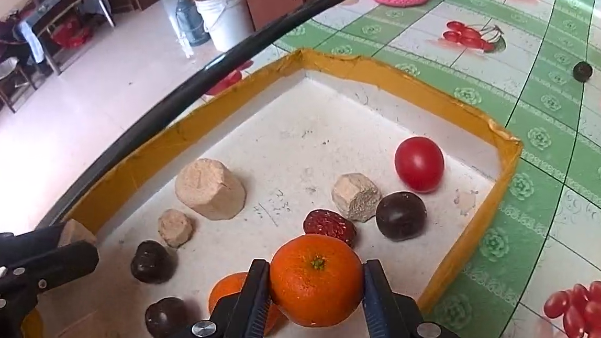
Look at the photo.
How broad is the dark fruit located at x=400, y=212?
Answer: 2.6cm
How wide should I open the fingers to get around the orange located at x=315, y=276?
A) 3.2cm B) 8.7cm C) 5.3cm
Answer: A
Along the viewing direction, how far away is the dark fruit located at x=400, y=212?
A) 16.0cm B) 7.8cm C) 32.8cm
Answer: A
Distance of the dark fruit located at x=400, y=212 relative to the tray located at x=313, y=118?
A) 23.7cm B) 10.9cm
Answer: B
